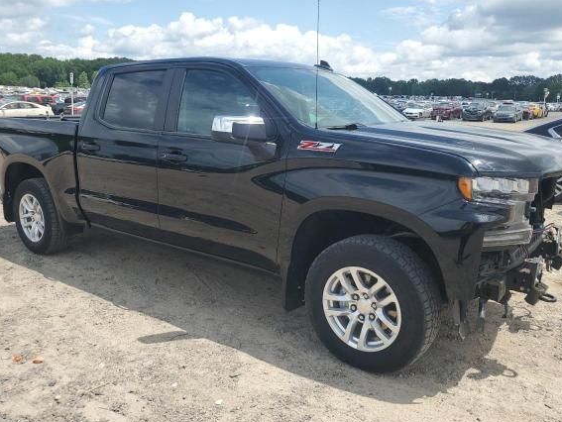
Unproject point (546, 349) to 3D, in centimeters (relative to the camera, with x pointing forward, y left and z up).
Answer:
(365, -182, -95)

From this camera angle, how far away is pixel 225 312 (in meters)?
4.21

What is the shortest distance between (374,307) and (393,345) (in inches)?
9.7

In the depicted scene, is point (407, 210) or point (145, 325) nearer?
point (407, 210)

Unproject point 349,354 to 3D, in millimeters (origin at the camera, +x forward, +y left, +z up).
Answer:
(3331, -428, -897)

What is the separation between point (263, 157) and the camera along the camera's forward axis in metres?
3.54

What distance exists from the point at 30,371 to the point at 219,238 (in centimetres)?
150

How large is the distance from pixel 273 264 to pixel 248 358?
652mm

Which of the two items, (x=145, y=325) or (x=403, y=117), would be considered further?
(x=403, y=117)

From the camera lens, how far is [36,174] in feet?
18.5

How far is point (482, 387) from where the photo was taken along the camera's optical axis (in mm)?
3175

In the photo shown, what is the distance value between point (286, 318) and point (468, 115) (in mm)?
41871

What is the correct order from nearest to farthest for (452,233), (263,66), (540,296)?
(452,233)
(540,296)
(263,66)

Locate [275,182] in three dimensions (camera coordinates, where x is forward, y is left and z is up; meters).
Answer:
(3.52, 0.04, 0.19)

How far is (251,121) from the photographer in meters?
3.42

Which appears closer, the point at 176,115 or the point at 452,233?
the point at 452,233

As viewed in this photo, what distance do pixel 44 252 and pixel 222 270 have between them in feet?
6.25

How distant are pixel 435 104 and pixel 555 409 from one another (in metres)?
54.5

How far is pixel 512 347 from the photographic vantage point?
3677 mm

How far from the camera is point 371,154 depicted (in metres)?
3.14

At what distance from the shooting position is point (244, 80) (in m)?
3.81

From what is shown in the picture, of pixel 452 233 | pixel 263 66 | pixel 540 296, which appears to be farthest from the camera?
pixel 263 66

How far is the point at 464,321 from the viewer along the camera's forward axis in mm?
3130
